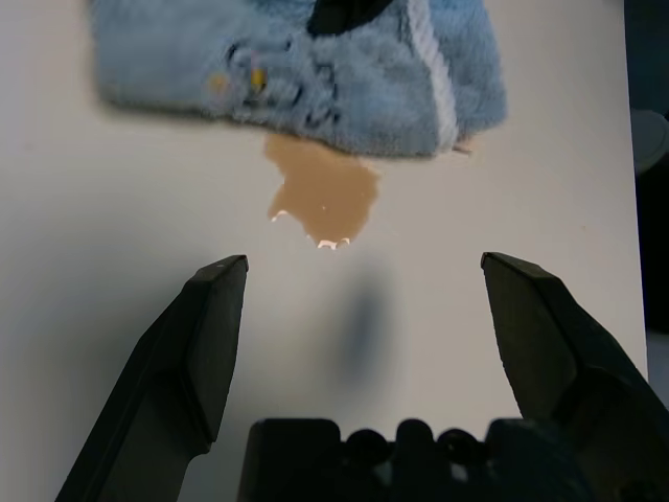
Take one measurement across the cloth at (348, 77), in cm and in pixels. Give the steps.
Actual size ≈ 17.7 cm
Edges: (96, 77), (500, 77)
Size in the image = 500 - 96 = 404 px
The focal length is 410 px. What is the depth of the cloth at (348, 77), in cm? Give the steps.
Distance from the camera = focal length * actual size / size in the image = 410 * 17.7 / 404 = 18.0 cm
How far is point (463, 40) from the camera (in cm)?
19.3
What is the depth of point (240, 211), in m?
0.161
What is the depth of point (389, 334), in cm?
16.4
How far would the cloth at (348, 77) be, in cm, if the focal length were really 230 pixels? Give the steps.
Distance from the camera = focal length * actual size / size in the image = 230 * 17.7 / 404 = 10.1 cm
